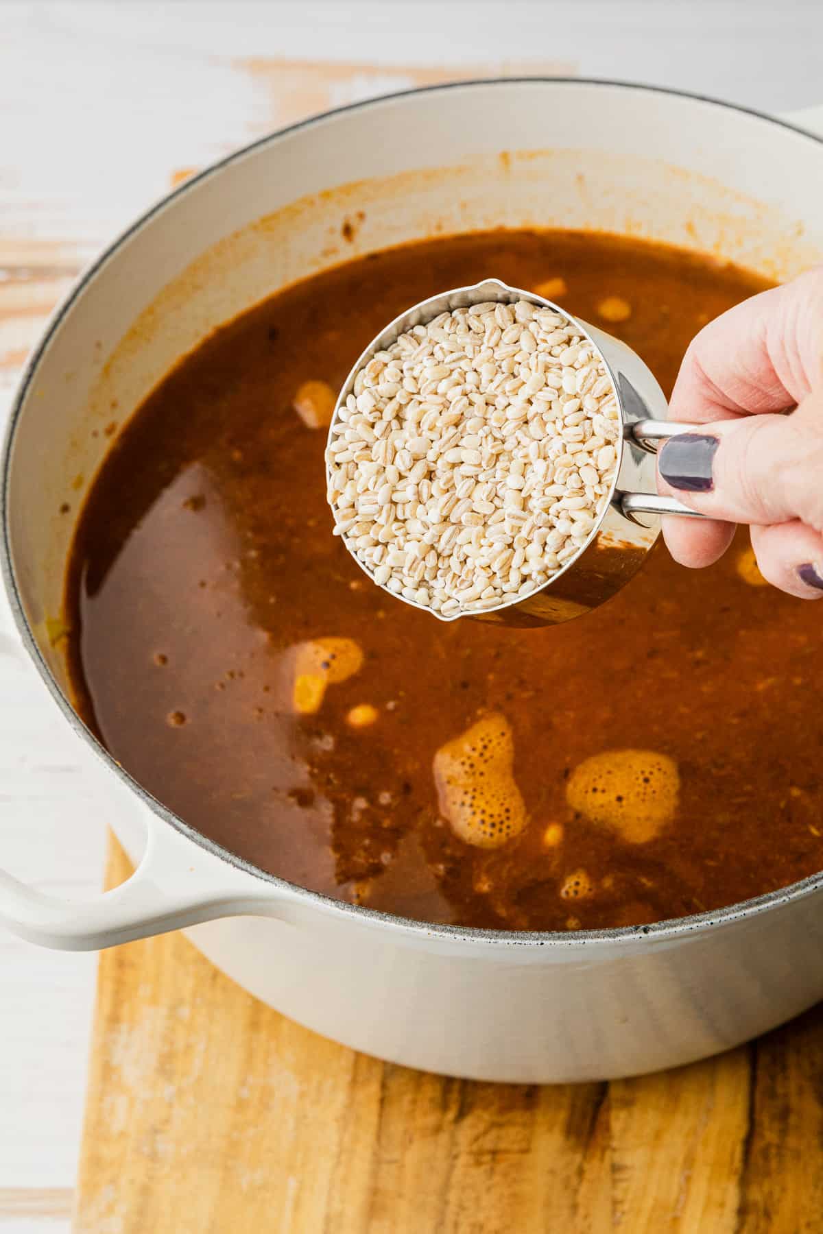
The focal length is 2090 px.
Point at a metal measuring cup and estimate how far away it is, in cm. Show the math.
Pixel: (627, 482)
Endpoints: (486, 279), (620, 586)
Span in the image = sqrt((620 - 486)^2 + (586 - 279)^2) = 335 px
Physical span ≈ 8.5 cm
Depth = focal length * physical span / span in the image = 2090 * 8.5 / 335 = 53.0 cm
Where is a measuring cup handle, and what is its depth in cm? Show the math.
Pixel: (651, 444)
Endpoints: (654, 513), (655, 419)
Span in the image = sqrt((655 - 654)^2 + (513 - 419)^2) = 94 px
Physical span ≈ 2.3 cm
Depth = focal length * physical span / span in the image = 2090 * 2.3 / 94 = 51.1 cm
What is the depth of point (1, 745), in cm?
66.3
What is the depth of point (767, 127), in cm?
62.9
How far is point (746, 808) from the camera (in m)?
0.575
